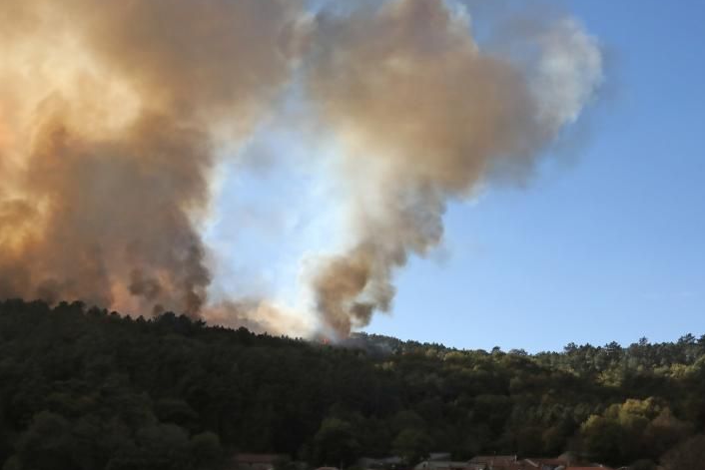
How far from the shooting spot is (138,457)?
73463mm

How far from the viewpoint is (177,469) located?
75698 mm

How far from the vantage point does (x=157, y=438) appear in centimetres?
7861

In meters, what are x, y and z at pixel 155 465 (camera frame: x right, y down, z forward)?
(-14.11, 16.50, 74.02)

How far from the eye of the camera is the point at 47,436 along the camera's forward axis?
76.3m

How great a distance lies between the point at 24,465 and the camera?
240 ft

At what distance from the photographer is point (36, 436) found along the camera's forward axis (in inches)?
2995

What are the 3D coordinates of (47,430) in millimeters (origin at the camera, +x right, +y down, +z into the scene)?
(-22815, 14630, 77344)

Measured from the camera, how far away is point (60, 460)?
74.2 m

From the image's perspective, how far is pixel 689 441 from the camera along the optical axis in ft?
233

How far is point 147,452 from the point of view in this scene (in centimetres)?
7509
